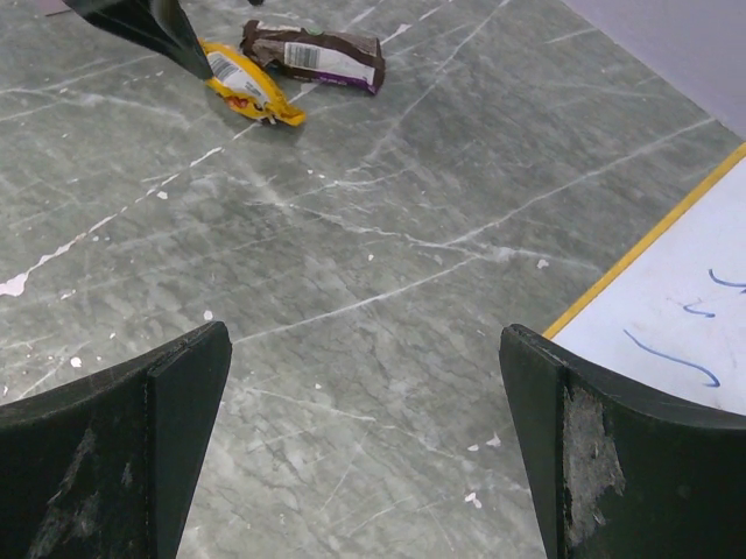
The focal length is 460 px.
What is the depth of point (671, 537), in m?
0.069
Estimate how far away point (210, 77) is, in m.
0.311
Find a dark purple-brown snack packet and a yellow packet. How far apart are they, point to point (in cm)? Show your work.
Dark purple-brown snack packet: pixel (345, 58), depth ≈ 41.1 cm
Yellow packet: pixel (247, 90), depth ≈ 37.0 cm
Difference across the image ≈ 8.8 cm
Depth difference = 41.1 - 37.0 = 4.1 cm
Straight-line distance = √(difference across the image² + depth difference²) = √(8.8² + 4.1²) = 9.7 cm
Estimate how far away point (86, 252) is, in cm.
35.1
